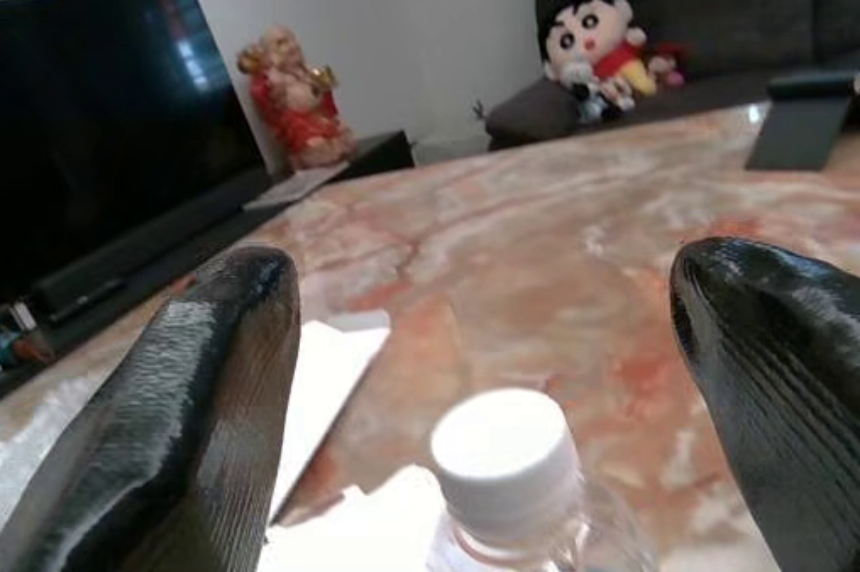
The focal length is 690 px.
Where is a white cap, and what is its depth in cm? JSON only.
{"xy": [505, 452], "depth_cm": 13.5}
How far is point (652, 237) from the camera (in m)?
0.524
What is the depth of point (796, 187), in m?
0.523
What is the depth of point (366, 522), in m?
0.301
